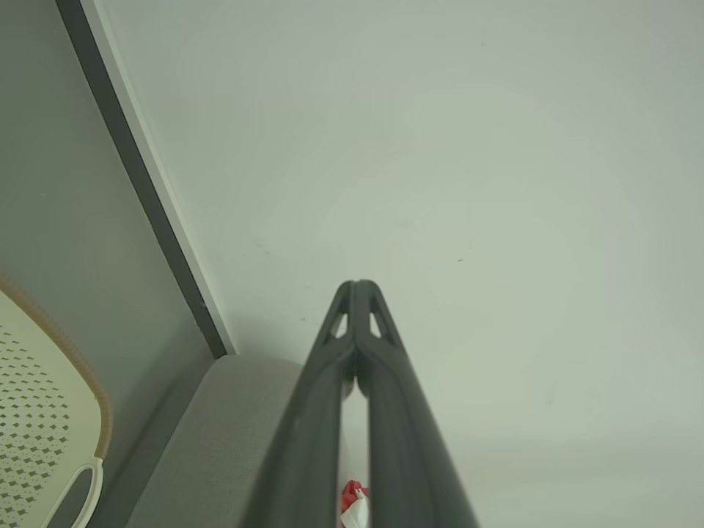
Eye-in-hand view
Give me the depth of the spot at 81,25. 49.8 cm
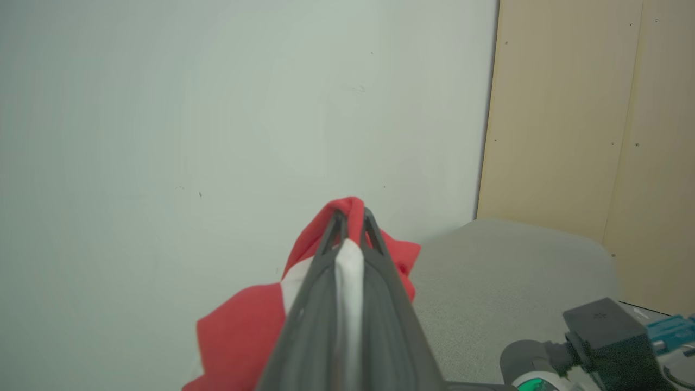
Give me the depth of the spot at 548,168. 107.7 cm
